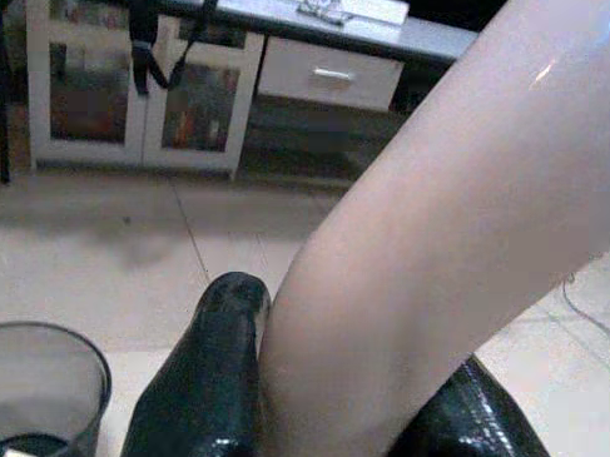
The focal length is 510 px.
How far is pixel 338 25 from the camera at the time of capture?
1.048 m

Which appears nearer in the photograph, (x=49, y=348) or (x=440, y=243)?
(x=440, y=243)

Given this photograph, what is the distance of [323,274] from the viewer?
0.061 meters

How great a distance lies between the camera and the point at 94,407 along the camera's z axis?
28.20 inches

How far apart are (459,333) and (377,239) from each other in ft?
0.047

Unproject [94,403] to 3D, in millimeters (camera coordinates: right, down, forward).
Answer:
(-309, 258, 717)

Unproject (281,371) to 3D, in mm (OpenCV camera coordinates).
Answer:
(-3, 18, 64)

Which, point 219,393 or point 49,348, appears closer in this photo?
point 219,393

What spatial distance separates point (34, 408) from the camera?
77.8cm

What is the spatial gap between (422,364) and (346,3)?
1.343m

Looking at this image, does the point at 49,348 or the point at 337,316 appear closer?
the point at 337,316

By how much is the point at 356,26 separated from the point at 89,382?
2.837 ft

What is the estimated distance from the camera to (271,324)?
0.220 ft

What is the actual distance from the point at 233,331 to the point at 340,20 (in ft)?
3.622

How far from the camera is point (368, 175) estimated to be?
0.207 ft

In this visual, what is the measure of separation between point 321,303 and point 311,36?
96.3 cm

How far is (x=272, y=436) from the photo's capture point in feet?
0.222

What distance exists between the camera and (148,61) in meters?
0.803

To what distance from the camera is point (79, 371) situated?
2.402ft

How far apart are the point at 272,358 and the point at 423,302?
21 millimetres

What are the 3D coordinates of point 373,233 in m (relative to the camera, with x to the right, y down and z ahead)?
(0.008, 0.001, 0.058)
